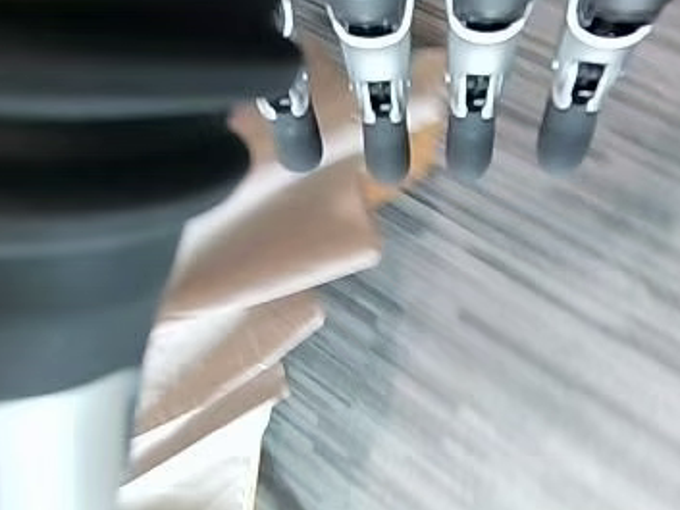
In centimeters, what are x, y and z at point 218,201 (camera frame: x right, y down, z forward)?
(-1.4, -0.6, 7.5)

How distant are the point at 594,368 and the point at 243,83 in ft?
2.992

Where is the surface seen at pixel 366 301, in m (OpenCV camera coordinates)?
(0.049, 0.083, 1.083)

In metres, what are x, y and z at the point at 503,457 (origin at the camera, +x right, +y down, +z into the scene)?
(0.282, 0.348, 1.020)

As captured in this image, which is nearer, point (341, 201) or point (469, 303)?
point (341, 201)

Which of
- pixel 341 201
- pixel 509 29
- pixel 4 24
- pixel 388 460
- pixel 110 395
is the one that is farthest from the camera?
pixel 388 460

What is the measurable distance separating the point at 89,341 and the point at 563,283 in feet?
2.820

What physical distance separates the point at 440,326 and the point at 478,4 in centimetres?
91.8

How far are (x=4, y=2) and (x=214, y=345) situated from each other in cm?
74.1

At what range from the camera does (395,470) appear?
1.175 metres

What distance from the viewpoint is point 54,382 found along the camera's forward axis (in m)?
0.075

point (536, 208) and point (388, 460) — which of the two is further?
point (388, 460)

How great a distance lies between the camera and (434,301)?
1.002 meters

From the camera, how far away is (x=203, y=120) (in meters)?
0.070

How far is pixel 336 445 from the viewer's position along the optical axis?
1.247 m

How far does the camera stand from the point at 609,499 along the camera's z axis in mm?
921

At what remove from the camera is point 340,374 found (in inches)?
46.33

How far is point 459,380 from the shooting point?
102.6cm

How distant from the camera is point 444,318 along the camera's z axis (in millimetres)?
1002

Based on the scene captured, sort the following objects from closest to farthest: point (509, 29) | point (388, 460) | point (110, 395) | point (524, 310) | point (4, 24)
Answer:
point (4, 24) → point (110, 395) → point (509, 29) → point (524, 310) → point (388, 460)

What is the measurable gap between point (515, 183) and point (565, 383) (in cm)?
32.0

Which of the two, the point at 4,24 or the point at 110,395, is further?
the point at 110,395
